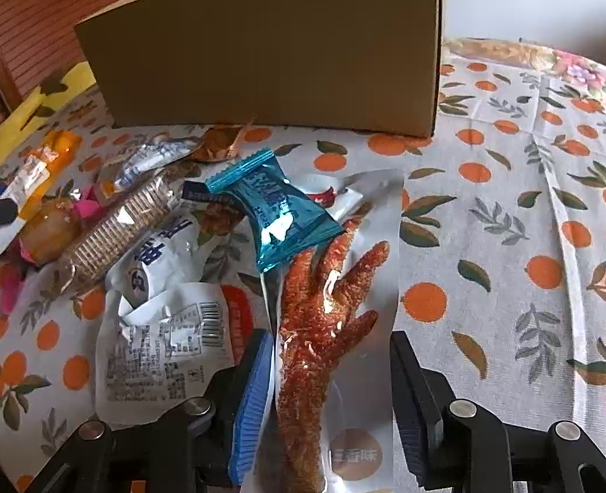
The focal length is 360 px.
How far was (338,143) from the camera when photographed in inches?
9.39

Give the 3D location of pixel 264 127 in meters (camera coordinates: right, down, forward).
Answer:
(-0.030, -0.091, 0.267)

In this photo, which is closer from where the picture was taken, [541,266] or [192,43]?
[541,266]

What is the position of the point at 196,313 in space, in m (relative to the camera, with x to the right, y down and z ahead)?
(-0.046, 0.029, 0.149)

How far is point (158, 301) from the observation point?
154mm

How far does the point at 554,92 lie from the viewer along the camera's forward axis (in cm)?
25.8

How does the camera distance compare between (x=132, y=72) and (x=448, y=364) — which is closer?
(x=448, y=364)

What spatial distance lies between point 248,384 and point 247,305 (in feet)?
0.257

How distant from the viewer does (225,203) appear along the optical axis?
187mm

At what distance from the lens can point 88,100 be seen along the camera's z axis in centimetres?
41.9

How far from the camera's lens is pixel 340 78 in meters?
0.214

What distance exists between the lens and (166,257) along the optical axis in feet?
0.561

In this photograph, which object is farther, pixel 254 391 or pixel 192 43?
pixel 192 43

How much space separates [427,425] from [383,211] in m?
0.096

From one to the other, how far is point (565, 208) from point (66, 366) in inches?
11.73

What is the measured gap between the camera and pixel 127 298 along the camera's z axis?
16.8 centimetres

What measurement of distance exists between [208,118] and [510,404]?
0.937ft
